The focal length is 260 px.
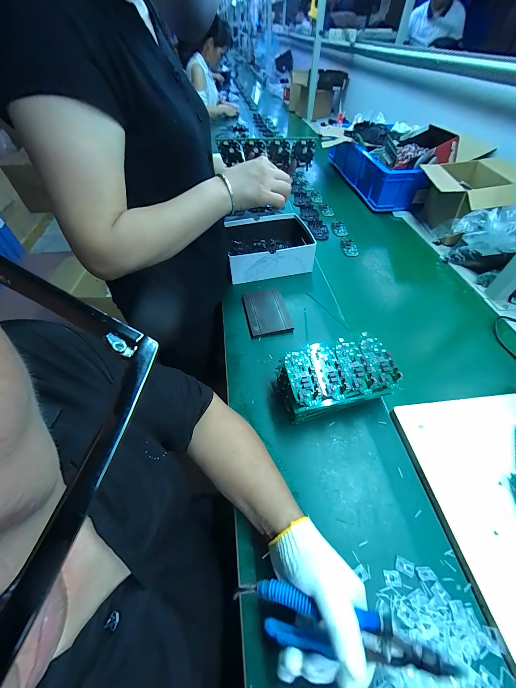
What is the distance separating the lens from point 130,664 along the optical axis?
208mm

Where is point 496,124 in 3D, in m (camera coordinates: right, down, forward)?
(1.122, -1.034, 1.245)

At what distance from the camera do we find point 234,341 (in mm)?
606

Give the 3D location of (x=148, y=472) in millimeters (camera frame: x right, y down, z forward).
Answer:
(-118, 139, 286)

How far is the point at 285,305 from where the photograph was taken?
66.6cm

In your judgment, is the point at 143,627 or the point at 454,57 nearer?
the point at 143,627

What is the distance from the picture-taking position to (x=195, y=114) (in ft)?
1.394

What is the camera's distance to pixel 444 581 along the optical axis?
1.132 feet

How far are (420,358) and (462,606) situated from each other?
2.281 ft

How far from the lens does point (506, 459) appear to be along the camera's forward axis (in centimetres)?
42.8

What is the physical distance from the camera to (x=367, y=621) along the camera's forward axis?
0.255 m

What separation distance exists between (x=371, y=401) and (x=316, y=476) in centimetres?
18.0

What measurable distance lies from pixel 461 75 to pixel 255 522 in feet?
6.070

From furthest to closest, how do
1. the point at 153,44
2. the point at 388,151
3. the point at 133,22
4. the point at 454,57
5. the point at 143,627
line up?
the point at 454,57, the point at 388,151, the point at 153,44, the point at 133,22, the point at 143,627

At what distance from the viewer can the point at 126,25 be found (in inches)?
12.46

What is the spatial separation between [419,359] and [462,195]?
0.509 m

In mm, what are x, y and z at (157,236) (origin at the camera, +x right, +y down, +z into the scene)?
(-137, -147, 360)

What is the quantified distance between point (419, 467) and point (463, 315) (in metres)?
0.586

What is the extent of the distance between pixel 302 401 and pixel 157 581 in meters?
0.276

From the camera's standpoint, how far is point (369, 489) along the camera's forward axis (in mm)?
419

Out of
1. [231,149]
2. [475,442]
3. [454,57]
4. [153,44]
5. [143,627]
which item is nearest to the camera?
[143,627]

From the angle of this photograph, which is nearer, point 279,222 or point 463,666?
point 463,666

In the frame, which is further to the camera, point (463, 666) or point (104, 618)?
point (463, 666)
